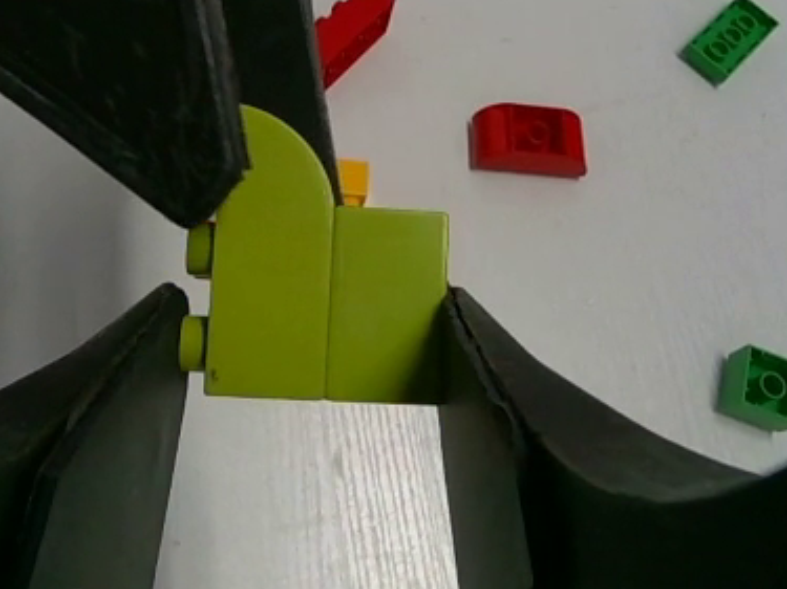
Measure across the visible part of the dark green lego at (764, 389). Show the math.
Real size ≈ 3.8 cm
Opposite edges: (751, 425), (778, 354)
Size in pixels = √((778 - 751)² + (425 - 354)²) = 76 px
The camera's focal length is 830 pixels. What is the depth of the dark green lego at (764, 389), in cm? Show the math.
Depth = focal length × real size / size in pixels = 830 × 3.8 / 76 = 41.5 cm
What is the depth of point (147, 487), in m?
0.113
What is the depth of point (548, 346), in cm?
41.5
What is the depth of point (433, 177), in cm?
44.8
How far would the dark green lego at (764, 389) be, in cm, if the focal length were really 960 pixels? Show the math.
Depth = focal length × real size / size in pixels = 960 × 3.8 / 76 = 48.0 cm
